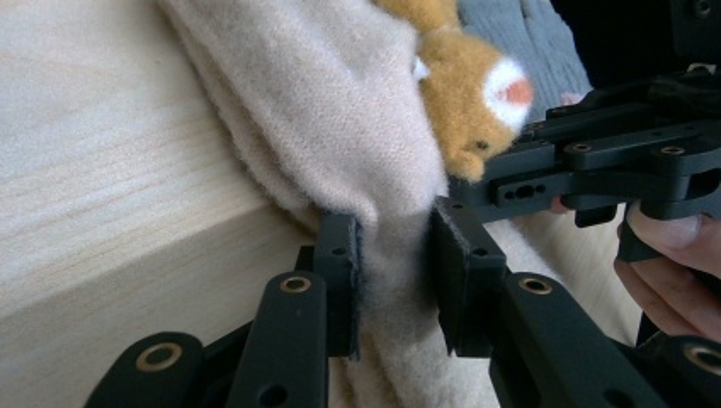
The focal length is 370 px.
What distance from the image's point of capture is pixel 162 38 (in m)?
0.101

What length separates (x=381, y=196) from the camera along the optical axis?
9.0 centimetres

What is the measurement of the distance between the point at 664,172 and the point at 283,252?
0.360ft

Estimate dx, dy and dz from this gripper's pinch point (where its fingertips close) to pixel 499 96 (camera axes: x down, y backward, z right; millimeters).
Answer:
(-41, -1, 33)

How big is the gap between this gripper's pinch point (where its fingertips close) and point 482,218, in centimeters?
3.3

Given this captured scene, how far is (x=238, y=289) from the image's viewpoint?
0.096 meters

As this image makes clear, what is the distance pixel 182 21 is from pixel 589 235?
26.6 cm

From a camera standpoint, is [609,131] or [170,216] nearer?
[170,216]

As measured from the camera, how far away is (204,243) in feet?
0.307

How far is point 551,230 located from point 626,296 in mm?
108

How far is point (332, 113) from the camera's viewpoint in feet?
0.338

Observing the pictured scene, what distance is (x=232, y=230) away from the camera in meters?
0.099

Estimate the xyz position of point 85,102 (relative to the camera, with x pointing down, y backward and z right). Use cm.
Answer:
(-2.4, -8.5, -6.4)

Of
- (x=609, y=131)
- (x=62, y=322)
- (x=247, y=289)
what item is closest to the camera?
(x=62, y=322)

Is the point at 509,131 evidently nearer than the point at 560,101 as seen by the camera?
Yes

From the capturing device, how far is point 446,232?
8.3 centimetres

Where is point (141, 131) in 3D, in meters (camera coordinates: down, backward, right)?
(-0.018, -0.091, -0.054)

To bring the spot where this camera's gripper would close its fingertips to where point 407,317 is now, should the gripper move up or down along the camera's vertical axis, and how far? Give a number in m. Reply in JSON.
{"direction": "down", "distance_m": 0.020}

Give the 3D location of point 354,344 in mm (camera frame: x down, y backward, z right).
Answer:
(31, -82, -1)

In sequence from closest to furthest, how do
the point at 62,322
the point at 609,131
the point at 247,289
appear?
the point at 62,322, the point at 247,289, the point at 609,131

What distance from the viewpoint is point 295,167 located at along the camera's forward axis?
9.4 centimetres

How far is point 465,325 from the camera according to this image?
0.077 meters

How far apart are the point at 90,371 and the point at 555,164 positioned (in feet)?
0.447

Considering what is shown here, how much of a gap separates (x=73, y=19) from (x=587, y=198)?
153 millimetres

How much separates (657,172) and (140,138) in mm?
139

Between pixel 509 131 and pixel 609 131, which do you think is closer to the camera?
pixel 509 131

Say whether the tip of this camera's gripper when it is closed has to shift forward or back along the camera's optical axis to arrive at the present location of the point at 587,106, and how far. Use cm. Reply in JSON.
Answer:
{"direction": "forward", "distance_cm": 3.9}
